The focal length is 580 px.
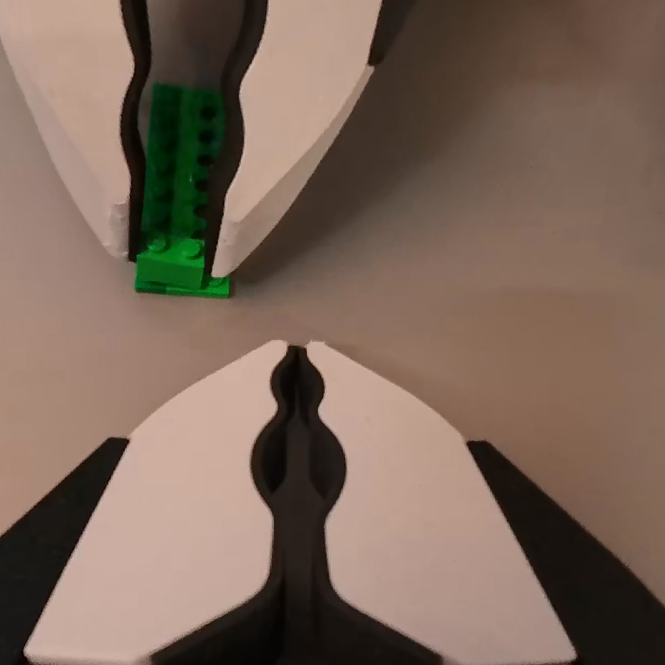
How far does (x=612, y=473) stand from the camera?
15.6 cm

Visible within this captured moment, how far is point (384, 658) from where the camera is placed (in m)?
0.07

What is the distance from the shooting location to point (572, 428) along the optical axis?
0.16 m

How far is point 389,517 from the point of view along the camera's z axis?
0.08 metres

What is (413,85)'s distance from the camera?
7.64 inches

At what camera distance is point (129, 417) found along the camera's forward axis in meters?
0.14

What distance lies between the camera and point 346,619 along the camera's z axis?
66 mm
